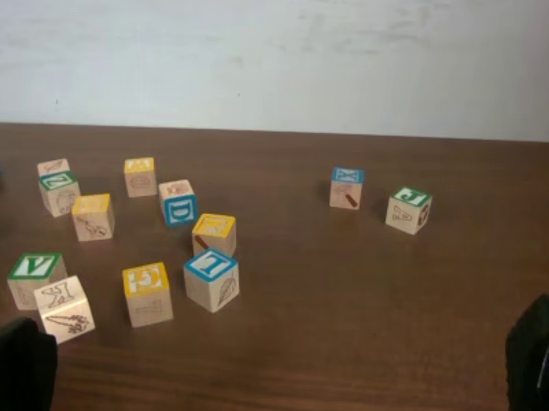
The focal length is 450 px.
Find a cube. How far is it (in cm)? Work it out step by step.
Pixel: (210, 269)
Endpoints: (211, 250), (211, 311)
Apparent size = 311 - 250 = 61 px
Physical size: about 4.6 cm
Depth = focal length * physical size / apparent size = 450 * 4.6 / 61 = 33.9 cm
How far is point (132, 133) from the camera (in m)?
0.631
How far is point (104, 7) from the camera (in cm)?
58.0
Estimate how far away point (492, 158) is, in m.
0.555
